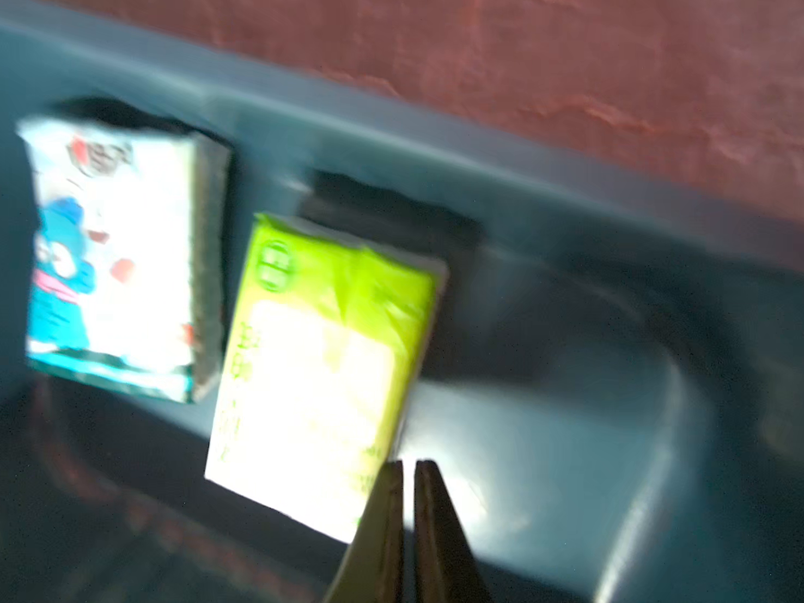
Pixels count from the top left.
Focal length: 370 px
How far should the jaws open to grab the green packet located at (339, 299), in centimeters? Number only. 4.8
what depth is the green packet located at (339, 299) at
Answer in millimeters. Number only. 89
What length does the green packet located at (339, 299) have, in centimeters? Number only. 7.1
